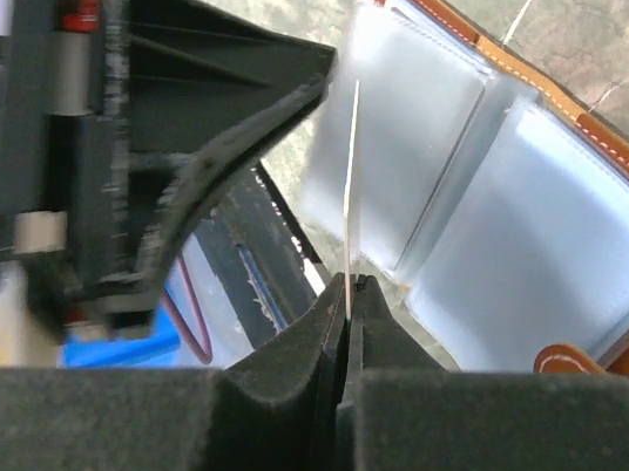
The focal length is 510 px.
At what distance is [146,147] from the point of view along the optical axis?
0.155m

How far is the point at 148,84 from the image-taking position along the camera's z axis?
0.540 ft

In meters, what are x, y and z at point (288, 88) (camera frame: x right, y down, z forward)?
(-0.009, -0.052, 0.182)

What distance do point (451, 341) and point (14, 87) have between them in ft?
0.498

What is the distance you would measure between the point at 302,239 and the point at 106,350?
1.018 feet

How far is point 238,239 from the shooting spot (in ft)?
1.184

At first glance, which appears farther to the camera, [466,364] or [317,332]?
[466,364]

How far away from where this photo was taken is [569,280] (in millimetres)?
133

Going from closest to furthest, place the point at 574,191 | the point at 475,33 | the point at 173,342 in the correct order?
the point at 574,191, the point at 475,33, the point at 173,342

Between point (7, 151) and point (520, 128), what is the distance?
13.0 cm

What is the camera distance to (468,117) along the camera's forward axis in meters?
0.153

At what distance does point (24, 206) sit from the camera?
0.393 ft

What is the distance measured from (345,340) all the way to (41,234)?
7.0 cm

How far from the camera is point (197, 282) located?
1.524ft

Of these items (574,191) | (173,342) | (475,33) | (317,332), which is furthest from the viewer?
(173,342)

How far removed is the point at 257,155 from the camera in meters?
0.192

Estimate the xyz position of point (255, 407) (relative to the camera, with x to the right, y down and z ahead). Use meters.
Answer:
(-0.005, 0.014, 0.042)

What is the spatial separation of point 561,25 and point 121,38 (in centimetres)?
12.4

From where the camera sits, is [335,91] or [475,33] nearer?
[475,33]

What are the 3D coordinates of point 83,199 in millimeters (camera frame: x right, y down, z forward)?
(-56, -9, 132)

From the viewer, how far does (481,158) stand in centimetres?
15.2

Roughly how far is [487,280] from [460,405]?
13.8cm

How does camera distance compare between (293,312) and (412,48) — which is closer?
(412,48)
